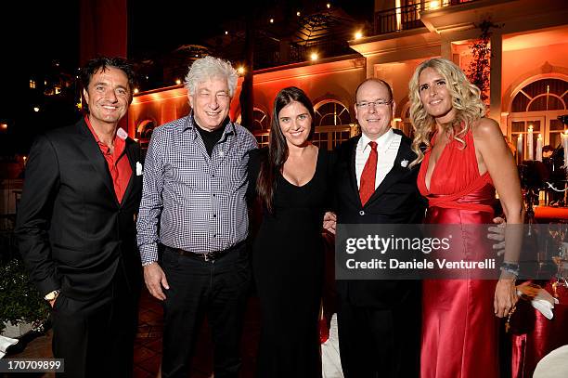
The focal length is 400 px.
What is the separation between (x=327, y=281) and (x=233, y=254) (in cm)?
131

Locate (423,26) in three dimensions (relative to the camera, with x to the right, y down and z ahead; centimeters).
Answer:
(418, -486, 1200)

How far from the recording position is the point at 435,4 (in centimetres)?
1177

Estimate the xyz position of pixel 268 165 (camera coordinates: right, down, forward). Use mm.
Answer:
(-96, -146, 2520)

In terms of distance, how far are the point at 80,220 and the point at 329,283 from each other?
7.06ft

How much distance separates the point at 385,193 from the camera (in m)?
2.32

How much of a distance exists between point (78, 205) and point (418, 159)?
1924 mm

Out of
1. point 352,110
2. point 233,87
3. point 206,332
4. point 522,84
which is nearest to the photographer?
point 233,87

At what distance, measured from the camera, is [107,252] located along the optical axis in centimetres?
217

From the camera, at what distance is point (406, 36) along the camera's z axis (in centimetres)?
1207

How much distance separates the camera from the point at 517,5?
9.25m

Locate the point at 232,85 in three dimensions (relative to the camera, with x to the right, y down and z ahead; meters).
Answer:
(-0.34, -0.68, 2.64)

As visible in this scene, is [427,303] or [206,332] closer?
[427,303]

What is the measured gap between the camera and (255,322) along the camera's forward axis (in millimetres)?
4438

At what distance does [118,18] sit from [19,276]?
268cm

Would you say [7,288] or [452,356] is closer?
[452,356]

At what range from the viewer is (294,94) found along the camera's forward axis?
2500mm

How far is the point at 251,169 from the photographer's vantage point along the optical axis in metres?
2.63

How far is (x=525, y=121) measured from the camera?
11.3 m

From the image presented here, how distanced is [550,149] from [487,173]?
23.6 ft

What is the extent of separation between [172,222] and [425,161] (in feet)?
5.22

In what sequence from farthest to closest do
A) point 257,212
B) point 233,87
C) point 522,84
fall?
point 522,84
point 257,212
point 233,87

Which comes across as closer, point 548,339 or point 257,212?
point 548,339
